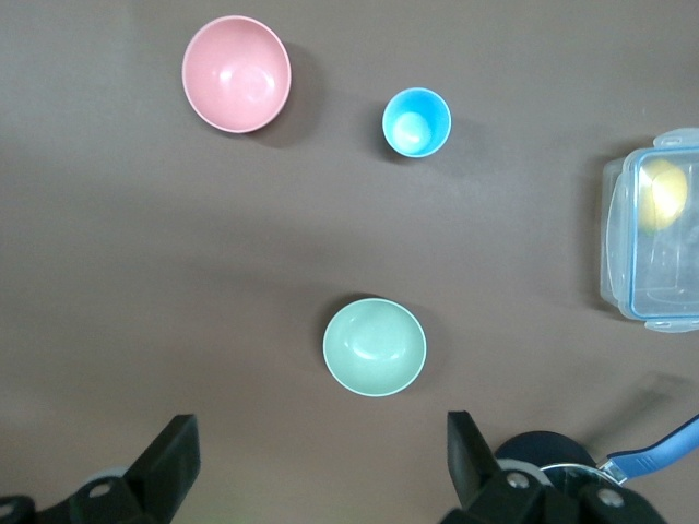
Input: what's the forward distance to the mint-green bowl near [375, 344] from the fingertips along the tool axis
(Unit: mm) Reply in plain English.
Output: The mint-green bowl: 423 millimetres.
Input: If I wanted my jaws lined up with the mint-green bowl, how far would I slide sideways? (Unit: mm) Reply in plain English.
Output: 47 millimetres right, approximately.
